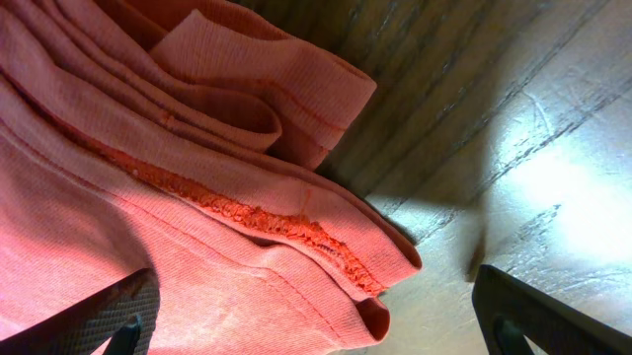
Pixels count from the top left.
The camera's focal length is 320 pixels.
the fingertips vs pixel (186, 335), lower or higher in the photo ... higher
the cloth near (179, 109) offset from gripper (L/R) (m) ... 0.024 left
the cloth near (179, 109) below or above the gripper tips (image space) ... above
